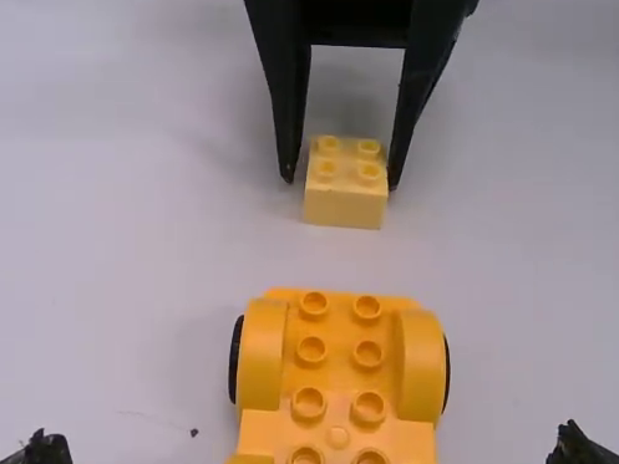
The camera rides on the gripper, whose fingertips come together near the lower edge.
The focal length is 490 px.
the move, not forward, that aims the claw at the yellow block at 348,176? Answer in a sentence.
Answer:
0.7 in to the right and 1.0 in up should do it.
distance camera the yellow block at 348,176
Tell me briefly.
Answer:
About 7.7 in from the camera.
